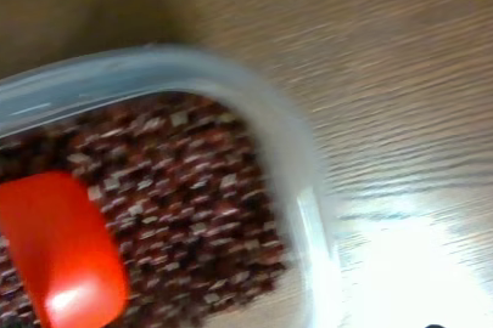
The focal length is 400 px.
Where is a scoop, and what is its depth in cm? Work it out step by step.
Location: (62, 252)
Edges: (33, 305), (122, 268)
Span in the image = √((122 − 33)² + (305 − 268)²) = 96 px
True span ≈ 2.9 cm
Depth = focal length × true span ÷ span in the image = 400 × 2.9 ÷ 96 = 12.1 cm
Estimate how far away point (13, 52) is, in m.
0.162
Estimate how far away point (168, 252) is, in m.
0.150
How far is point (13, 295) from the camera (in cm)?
14.4
